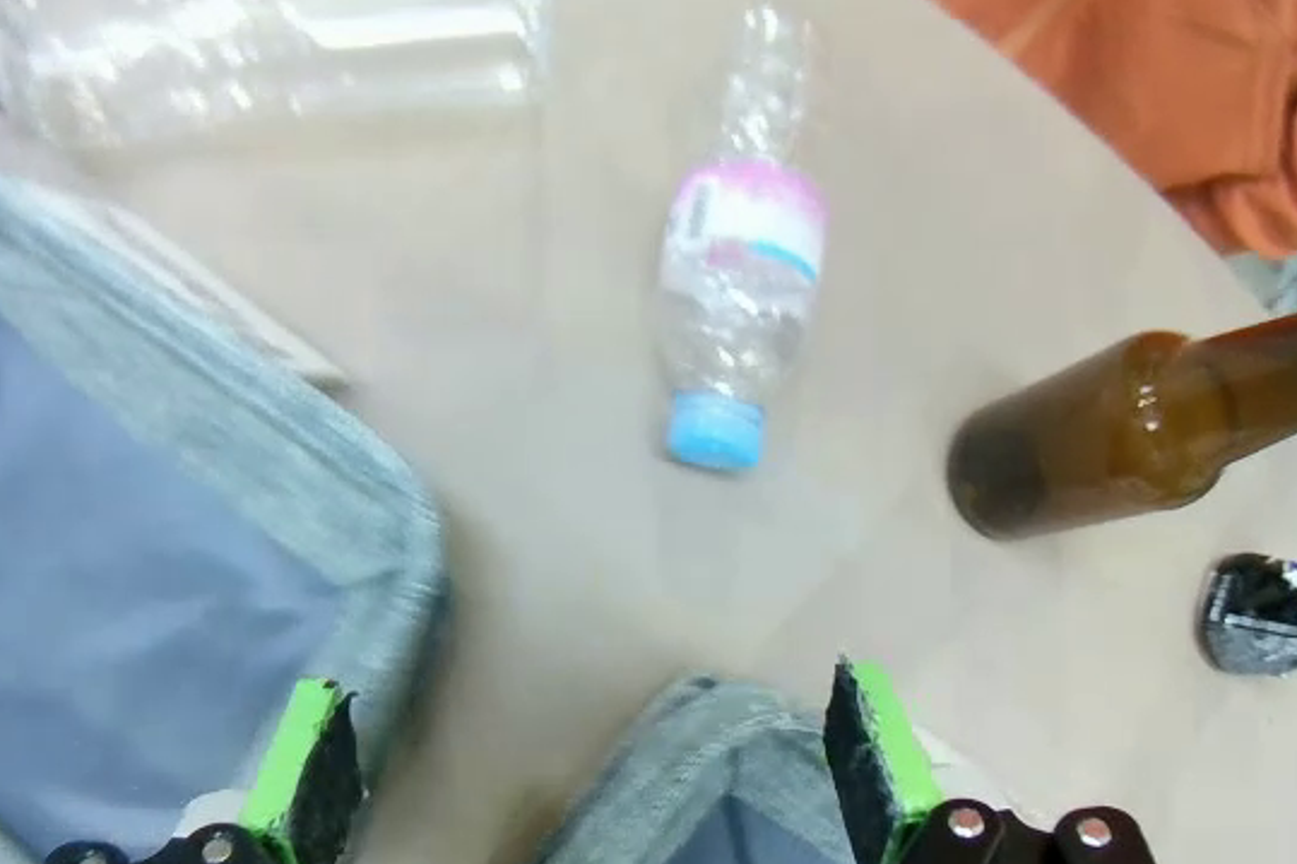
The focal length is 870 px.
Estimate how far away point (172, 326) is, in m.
0.224
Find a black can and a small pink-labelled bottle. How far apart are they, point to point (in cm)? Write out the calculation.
Black can: at (1269, 614), depth ~ 28.0 cm
Small pink-labelled bottle: at (739, 287), depth ~ 27.9 cm
Difference across the image ~ 26.9 cm
Depth difference = 28.0 - 27.9 = 0.1 cm
Straight-line distance = sqrt(difference across the image**2 + depth difference**2) = sqrt(26.9**2 + 0.1**2) = 26.9 cm
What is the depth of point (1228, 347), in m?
0.189
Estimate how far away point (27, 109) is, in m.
0.313
